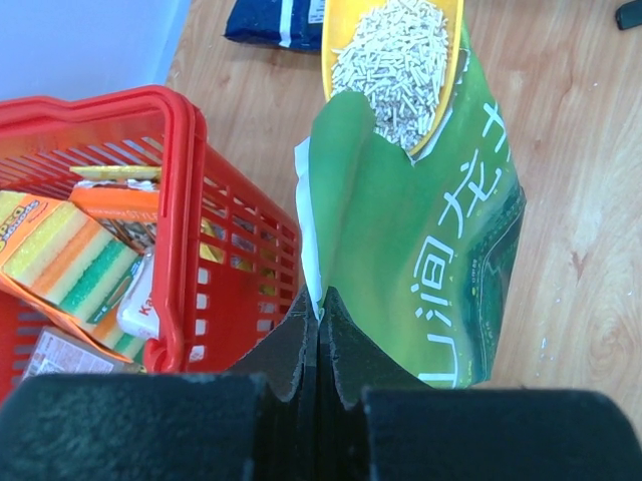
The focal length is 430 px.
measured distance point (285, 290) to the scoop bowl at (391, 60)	265 mm
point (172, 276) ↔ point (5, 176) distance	249 mm
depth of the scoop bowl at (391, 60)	180 mm
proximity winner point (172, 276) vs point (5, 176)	point (172, 276)
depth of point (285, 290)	407 mm
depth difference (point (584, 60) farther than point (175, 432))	358 mm
